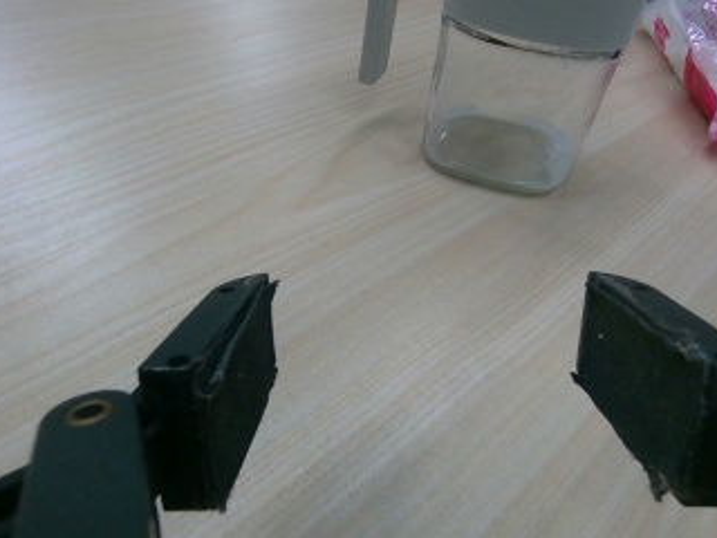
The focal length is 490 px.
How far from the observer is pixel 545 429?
5.39 inches

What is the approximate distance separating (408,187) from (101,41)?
8.82 inches

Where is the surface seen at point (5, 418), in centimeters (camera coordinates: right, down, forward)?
(-9.3, 3.9, 13.3)

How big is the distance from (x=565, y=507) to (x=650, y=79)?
314 millimetres

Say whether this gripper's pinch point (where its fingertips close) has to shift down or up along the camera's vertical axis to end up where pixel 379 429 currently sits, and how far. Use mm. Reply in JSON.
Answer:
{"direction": "down", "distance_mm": 38}

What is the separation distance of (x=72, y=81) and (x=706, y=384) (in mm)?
306

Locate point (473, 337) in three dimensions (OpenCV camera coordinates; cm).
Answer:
(3.8, 2.3, 15.9)

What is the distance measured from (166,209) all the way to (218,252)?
3.4 centimetres

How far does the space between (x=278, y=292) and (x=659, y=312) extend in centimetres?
12.0

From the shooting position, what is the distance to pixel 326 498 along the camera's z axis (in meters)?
0.12

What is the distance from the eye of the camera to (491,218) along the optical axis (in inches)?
7.99

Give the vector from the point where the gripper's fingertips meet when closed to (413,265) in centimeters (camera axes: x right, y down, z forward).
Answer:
(0.3, -0.8, 7.0)

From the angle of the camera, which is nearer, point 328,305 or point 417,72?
point 328,305

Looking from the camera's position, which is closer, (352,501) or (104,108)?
(352,501)

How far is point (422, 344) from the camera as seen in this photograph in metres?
0.16

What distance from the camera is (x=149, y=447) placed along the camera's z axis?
66 mm

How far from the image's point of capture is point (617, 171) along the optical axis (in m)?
0.24

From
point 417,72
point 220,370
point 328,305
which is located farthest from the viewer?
point 417,72

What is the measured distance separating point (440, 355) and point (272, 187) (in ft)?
0.35

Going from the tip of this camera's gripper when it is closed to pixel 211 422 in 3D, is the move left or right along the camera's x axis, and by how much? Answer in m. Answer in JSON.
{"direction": "left", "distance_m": 0.038}

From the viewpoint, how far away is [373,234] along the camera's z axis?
0.19 m

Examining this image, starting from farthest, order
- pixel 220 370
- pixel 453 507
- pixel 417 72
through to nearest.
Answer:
pixel 417 72 → pixel 453 507 → pixel 220 370

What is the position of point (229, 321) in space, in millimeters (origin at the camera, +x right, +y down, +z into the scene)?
(-21, 8, 80)

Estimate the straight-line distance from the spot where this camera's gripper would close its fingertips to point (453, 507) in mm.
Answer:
56

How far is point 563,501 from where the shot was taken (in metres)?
0.12

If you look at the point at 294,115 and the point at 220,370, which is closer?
the point at 220,370

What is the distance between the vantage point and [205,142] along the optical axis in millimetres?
233
